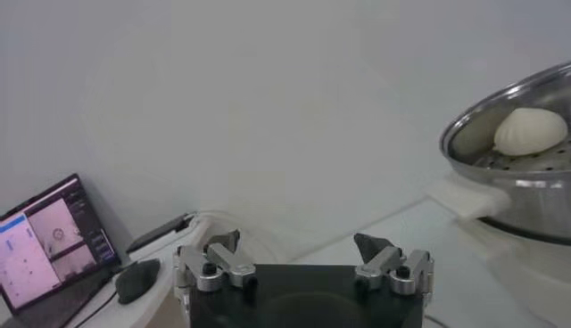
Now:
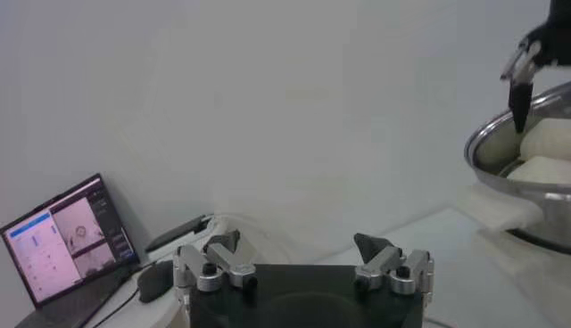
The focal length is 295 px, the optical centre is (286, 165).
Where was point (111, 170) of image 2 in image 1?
[88, 170]
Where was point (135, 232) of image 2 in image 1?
[115, 233]
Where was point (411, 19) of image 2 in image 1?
[389, 12]
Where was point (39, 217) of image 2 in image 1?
[14, 221]
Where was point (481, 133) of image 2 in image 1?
[456, 124]
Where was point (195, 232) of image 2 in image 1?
[177, 230]
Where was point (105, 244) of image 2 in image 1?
[84, 246]
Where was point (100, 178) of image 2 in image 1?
[77, 178]
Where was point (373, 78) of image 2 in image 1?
[353, 72]
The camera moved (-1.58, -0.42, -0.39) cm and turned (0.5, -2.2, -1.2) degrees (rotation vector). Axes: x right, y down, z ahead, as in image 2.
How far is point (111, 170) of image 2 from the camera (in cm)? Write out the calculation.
Same point in image 1: (88, 170)
Lens distortion: small
Without the rotation = (88, 170) rotated by (-0.5, 2.2, 1.2) degrees = (104, 168)
Disparity in x = 104 - 111 = -7 px, too small to triangulate
Depth by eye ≈ 74.0 cm
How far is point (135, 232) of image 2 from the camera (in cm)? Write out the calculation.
Same point in image 1: (115, 233)
Lens distortion: small
Without the rotation = (115, 233) rotated by (-0.5, 2.2, 1.2) degrees = (128, 231)
Disparity in x = 128 - 135 = -7 px, too small to triangulate
Depth by eye ≈ 77.8 cm
